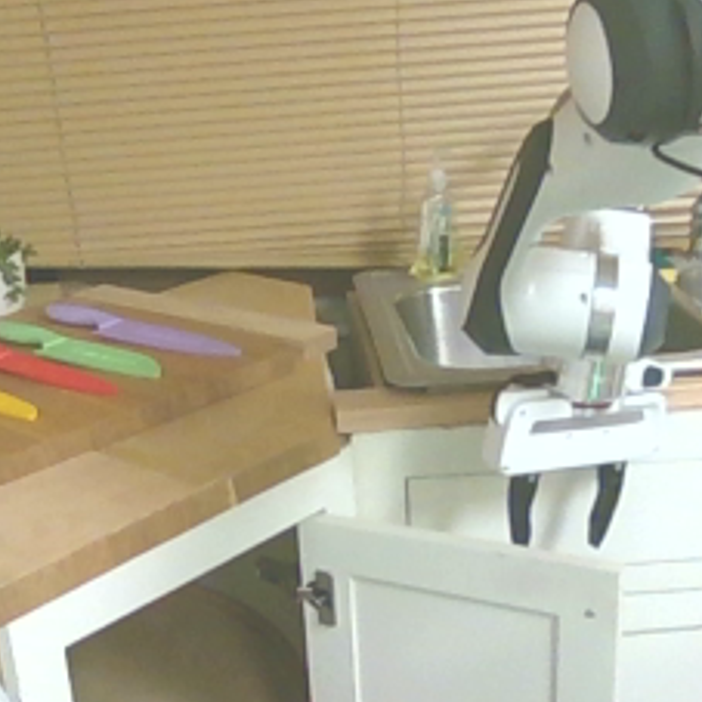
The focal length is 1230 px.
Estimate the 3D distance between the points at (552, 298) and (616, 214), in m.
0.124
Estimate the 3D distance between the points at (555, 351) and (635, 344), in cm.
6.7
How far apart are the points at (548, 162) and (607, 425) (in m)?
0.373
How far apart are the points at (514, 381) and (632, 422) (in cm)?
14.7
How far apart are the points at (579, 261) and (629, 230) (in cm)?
7.3
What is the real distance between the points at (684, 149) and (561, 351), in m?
0.262
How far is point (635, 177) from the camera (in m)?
0.865
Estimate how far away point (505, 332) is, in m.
1.053
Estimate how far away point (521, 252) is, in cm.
98.3
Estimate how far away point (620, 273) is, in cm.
103.8
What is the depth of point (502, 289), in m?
1.026
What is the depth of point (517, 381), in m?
1.153
